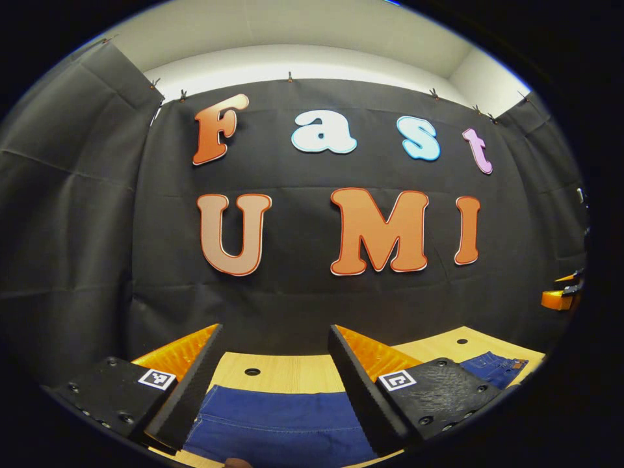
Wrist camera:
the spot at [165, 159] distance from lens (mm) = 683
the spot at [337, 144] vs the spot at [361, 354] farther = spot at [337, 144]
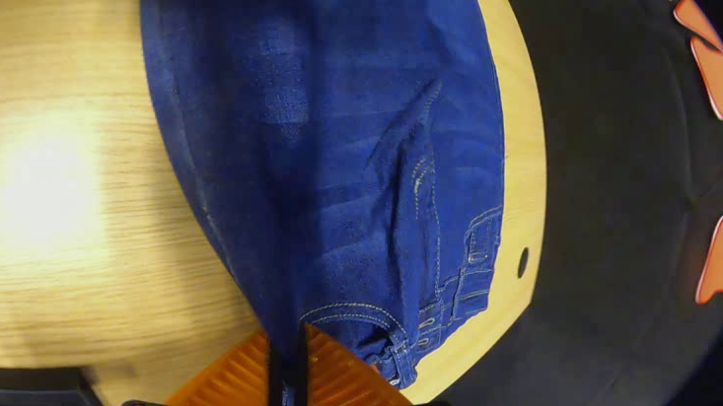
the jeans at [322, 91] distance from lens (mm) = 151
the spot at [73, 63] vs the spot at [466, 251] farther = spot at [466, 251]
